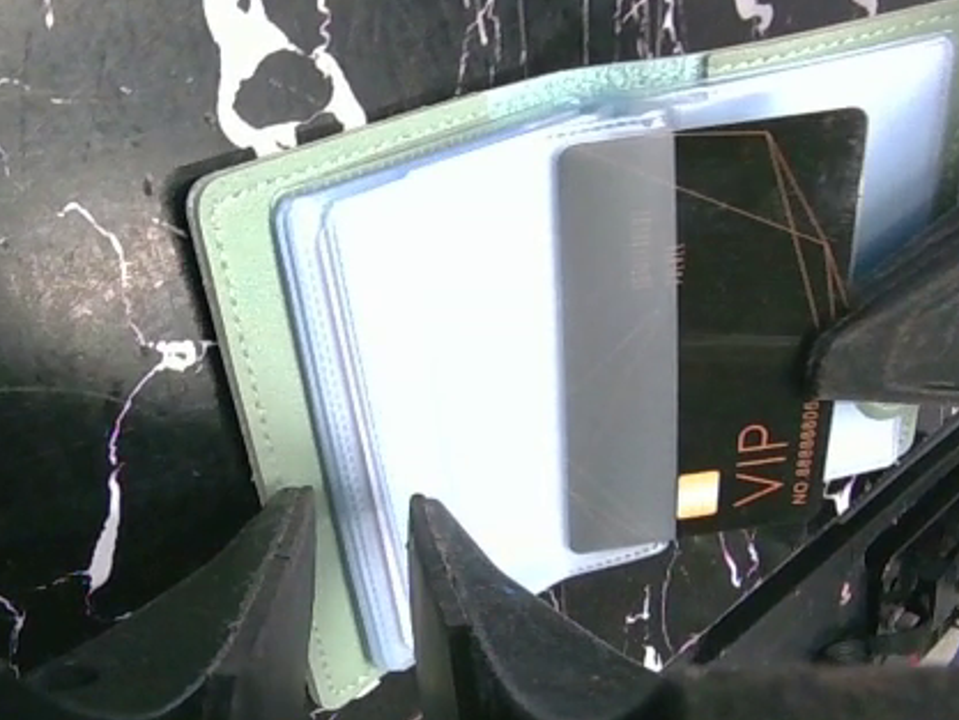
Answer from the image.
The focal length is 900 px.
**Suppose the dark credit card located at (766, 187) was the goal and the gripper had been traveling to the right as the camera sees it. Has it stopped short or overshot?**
stopped short

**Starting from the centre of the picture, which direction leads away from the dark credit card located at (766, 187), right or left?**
left

